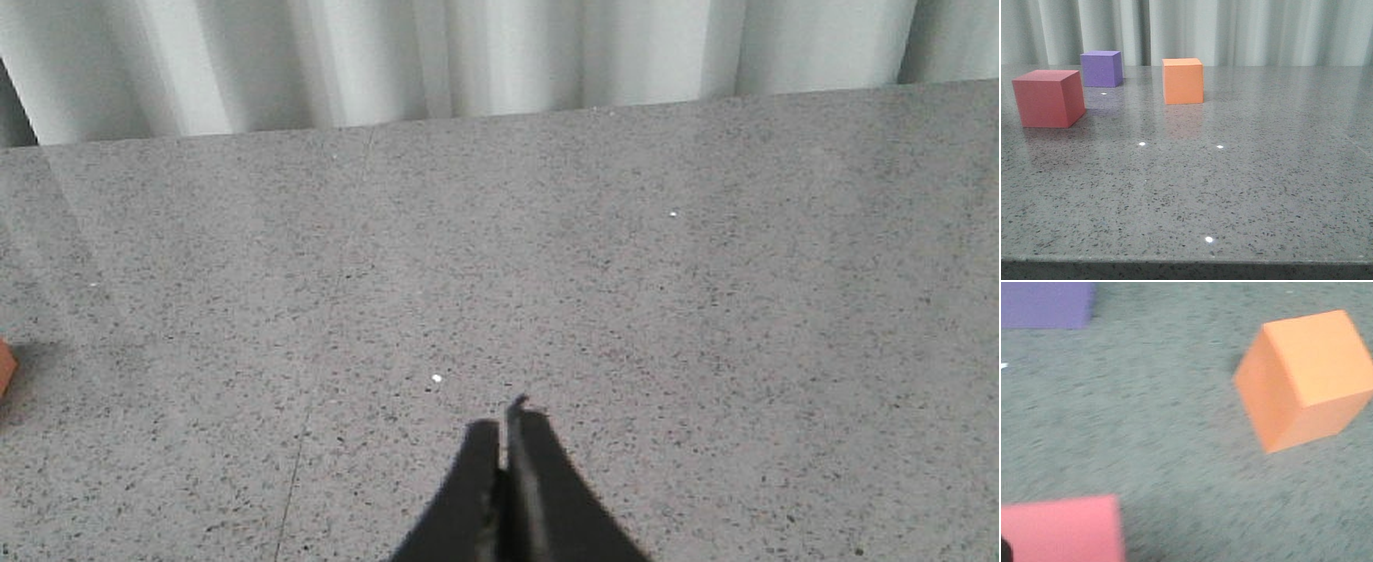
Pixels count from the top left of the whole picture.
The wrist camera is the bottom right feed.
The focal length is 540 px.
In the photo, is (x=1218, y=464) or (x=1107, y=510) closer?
(x=1107, y=510)

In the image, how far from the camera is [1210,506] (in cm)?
32.7

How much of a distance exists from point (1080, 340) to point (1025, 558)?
0.579 feet

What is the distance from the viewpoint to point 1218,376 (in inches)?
14.90

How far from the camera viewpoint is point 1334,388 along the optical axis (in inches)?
12.45

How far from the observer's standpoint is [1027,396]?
335 mm

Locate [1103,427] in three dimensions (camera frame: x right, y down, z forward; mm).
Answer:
(-52, 3, 336)

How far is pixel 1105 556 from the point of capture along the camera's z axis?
23.6cm

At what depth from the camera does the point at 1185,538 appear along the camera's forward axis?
31.2 centimetres

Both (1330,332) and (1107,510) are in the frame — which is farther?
(1330,332)

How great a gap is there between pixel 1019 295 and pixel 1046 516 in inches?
6.10

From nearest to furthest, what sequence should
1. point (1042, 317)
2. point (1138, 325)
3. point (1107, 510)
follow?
point (1107, 510), point (1042, 317), point (1138, 325)

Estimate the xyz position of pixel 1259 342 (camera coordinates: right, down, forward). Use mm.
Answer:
(45, -49, 339)

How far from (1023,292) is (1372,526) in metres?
0.262

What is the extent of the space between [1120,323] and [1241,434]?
0.378ft

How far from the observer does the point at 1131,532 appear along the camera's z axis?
306 mm

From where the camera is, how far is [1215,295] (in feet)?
1.366
